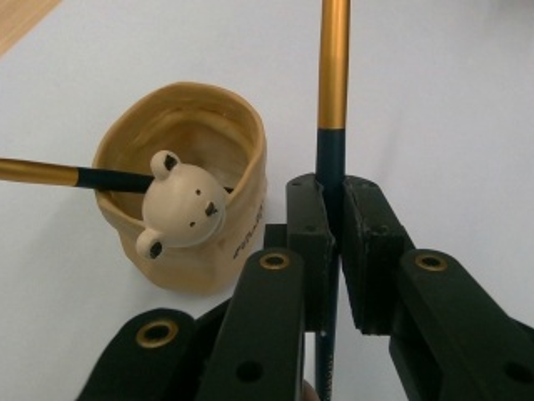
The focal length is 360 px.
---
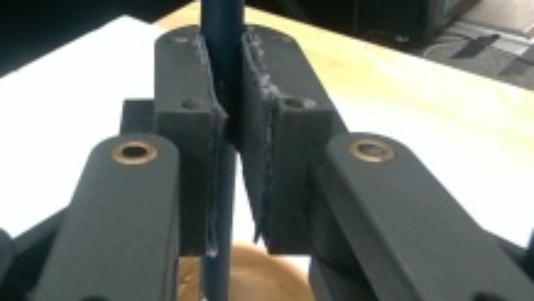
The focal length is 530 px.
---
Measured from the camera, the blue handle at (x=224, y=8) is 9.9 cm away.
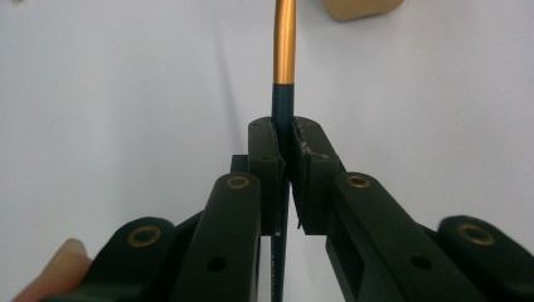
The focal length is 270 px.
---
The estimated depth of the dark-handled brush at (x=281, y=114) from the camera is 8.9 cm.
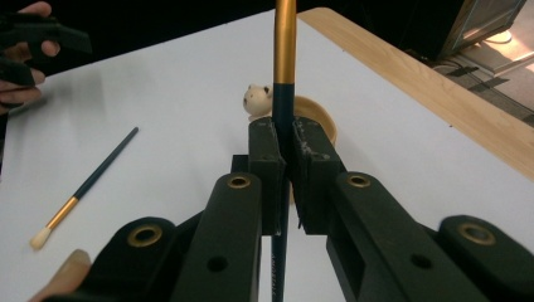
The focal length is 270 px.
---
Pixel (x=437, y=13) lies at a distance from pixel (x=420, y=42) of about 15.9 cm.
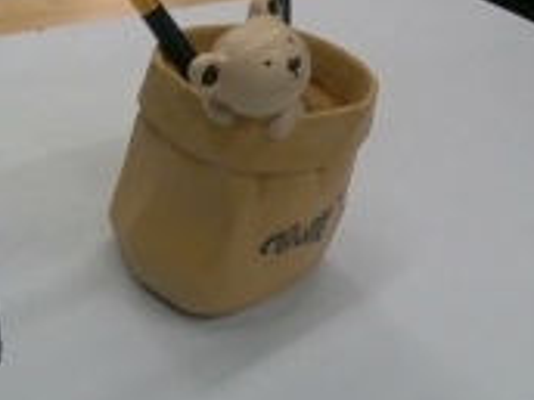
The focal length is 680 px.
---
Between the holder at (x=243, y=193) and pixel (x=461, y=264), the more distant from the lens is pixel (x=461, y=264).
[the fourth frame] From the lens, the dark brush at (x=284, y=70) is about 8.5 cm away.
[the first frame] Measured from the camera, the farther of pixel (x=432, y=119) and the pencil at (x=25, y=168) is pixel (x=432, y=119).
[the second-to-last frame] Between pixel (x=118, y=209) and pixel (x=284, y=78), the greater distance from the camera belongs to pixel (x=118, y=209).
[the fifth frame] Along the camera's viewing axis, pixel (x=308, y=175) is 20.9 cm out.
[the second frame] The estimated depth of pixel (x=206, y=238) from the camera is 8.8 cm.
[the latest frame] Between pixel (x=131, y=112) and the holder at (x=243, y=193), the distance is 14.7 cm.
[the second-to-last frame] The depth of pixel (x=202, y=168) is 30.5 cm.
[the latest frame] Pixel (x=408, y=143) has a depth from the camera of 36.1 cm.
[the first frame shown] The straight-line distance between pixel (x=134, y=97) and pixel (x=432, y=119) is 21.9 cm.
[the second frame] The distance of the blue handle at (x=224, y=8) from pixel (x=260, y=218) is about 4.0 cm.
